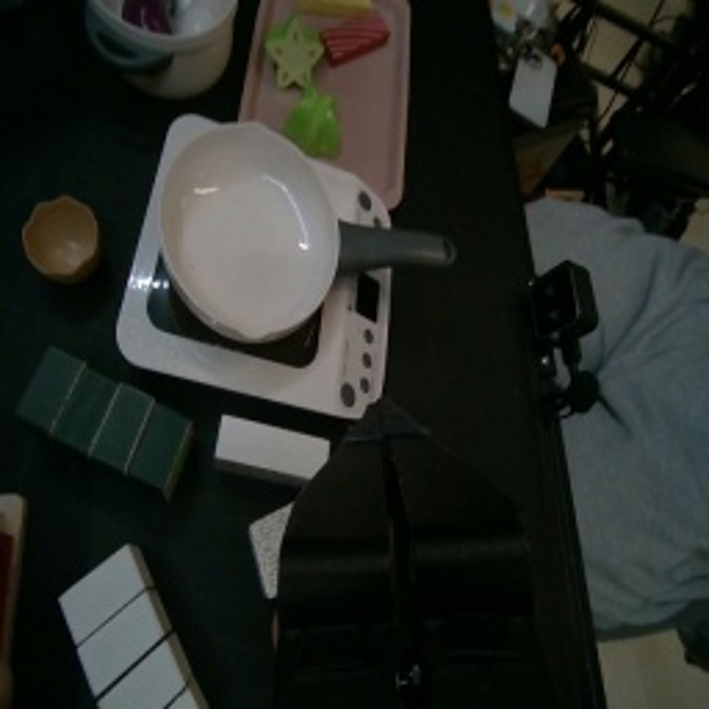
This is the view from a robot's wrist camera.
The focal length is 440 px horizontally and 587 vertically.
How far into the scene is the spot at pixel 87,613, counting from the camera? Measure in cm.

22 cm

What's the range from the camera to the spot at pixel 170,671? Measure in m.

0.22 m

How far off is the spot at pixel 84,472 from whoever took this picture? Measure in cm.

26 cm

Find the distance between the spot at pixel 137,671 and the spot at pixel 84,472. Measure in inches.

4 in

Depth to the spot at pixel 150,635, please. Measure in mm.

220 mm

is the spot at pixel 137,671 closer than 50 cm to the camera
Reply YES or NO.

YES

